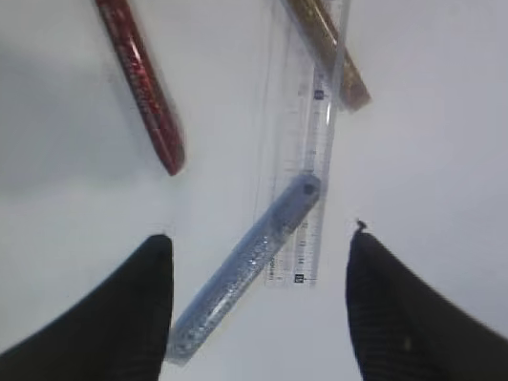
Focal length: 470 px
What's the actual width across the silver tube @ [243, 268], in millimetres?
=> 19 mm
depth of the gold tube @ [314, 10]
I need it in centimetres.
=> 23.5 cm
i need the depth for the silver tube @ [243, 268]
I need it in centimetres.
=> 25.8 cm
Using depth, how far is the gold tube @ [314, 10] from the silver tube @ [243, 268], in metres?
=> 0.142 m
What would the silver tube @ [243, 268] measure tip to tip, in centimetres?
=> 13.4 cm
